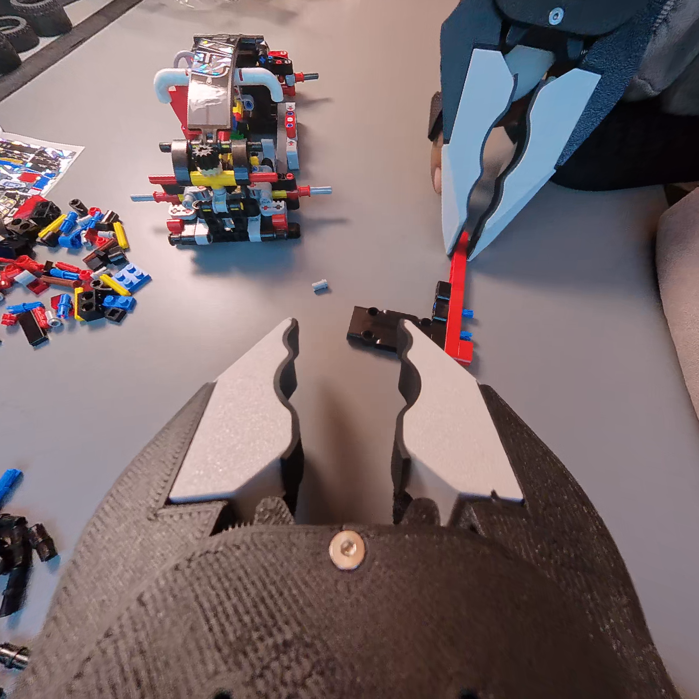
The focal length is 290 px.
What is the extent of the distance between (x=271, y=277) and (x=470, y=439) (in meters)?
0.162

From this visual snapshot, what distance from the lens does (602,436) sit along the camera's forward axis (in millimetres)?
157

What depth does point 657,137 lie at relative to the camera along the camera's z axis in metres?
0.240

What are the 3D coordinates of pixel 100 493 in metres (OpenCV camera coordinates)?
(-0.117, 0.068, 0.138)

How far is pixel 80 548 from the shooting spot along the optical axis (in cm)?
5.4

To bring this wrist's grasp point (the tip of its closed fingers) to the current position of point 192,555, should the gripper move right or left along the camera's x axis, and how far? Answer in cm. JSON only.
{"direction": "left", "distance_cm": 2.6}

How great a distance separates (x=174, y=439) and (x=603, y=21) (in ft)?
0.798

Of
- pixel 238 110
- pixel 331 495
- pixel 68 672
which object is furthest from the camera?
pixel 238 110

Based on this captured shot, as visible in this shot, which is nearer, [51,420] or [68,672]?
[68,672]

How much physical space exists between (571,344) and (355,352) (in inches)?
5.25

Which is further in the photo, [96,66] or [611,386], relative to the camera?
[96,66]

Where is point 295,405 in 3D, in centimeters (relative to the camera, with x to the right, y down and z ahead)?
(-3.0, 3.0, 15.9)

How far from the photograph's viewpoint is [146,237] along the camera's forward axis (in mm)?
205

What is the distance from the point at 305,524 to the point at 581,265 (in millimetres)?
243

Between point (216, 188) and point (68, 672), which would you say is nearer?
point (68, 672)

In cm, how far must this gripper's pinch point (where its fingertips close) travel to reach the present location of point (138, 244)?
16.4

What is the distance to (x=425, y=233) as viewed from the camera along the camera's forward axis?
0.216m

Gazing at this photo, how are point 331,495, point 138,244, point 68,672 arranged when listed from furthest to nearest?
point 138,244
point 331,495
point 68,672

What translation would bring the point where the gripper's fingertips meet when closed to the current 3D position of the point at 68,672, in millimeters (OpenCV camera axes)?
(-38, 58, -113)

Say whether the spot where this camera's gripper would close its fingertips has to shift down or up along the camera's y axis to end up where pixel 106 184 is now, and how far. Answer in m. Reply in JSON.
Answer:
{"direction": "up", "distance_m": 0.112}

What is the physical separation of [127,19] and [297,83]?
0.238 meters

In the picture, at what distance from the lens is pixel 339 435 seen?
0.503ft

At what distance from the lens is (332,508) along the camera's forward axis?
13.9 centimetres

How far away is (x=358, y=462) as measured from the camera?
0.486 feet

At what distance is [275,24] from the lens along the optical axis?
0.348 m

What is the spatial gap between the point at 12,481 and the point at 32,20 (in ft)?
1.537

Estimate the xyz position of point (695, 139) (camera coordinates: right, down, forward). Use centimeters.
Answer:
(28.4, -17.2, 24.1)
